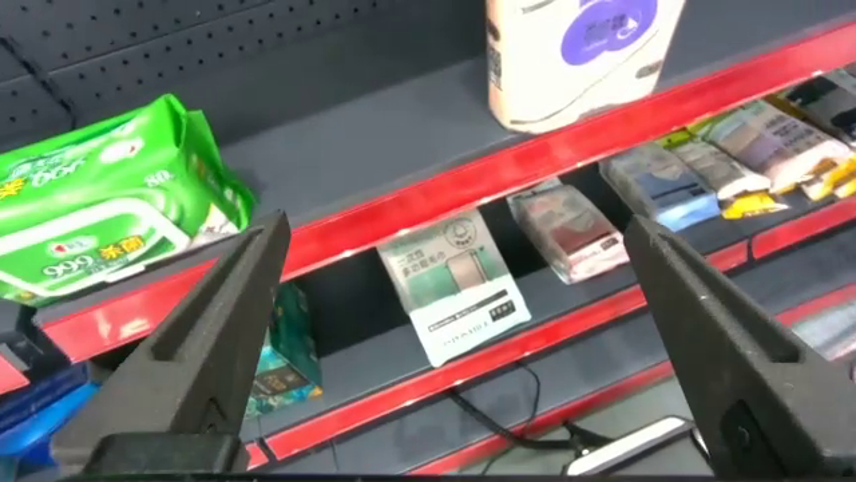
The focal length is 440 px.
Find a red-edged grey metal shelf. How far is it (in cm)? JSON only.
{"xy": [400, 201], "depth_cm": 37.0}
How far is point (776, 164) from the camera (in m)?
0.777
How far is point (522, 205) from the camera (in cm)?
80.0
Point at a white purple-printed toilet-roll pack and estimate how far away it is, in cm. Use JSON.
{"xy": [582, 54], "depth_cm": 33.3}
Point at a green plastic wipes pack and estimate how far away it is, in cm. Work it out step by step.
Pixel: (109, 201)
Endpoints: (83, 128), (136, 273)
Span in pixels = sqrt((136 - 83)**2 + (273 - 128)**2) = 154 px
True span ~ 10.7 cm
Depth = focal length * true span / span in pixels = 440 * 10.7 / 154 = 30.6 cm
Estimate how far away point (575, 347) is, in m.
1.054
